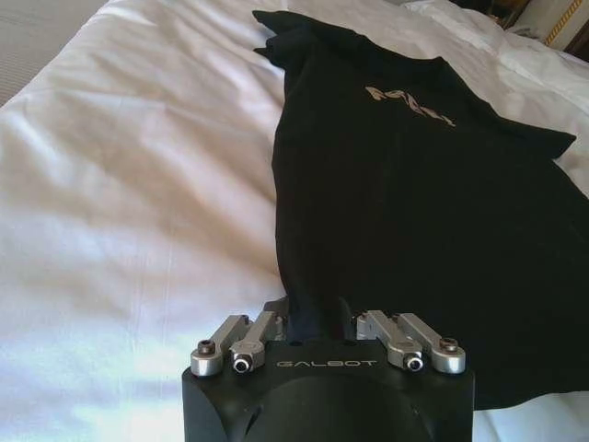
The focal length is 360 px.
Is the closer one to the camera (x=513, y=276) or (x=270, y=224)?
(x=270, y=224)

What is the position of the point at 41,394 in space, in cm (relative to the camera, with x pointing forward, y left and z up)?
(16.3, 11.5, -7.7)

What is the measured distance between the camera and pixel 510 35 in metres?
1.567

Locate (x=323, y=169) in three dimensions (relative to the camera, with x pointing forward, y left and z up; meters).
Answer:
(0.331, -0.026, 0.051)

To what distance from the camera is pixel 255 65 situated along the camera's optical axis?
1.529 feet

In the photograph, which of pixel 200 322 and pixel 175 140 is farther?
pixel 175 140

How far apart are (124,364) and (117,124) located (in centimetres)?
19.9

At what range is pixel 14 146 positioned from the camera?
247mm

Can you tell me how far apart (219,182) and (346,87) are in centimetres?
29.0

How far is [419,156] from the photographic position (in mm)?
431

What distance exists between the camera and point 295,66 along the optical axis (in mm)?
479

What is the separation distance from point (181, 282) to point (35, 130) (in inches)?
6.70

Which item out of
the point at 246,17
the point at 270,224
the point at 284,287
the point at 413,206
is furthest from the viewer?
the point at 246,17

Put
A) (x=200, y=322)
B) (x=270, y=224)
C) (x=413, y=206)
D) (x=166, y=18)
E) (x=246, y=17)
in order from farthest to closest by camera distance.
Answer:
(x=246, y=17)
(x=166, y=18)
(x=413, y=206)
(x=270, y=224)
(x=200, y=322)

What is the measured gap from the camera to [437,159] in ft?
1.463

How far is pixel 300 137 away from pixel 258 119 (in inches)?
2.55

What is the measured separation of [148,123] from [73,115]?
0.056 m

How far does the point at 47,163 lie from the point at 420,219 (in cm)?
30.1

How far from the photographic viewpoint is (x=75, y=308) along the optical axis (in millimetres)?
186

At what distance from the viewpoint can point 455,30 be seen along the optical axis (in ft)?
4.833

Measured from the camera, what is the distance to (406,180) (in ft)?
1.250

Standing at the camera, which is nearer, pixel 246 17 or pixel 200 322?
pixel 200 322

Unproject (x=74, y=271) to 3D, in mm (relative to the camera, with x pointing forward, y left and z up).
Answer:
(197, 121, -25)
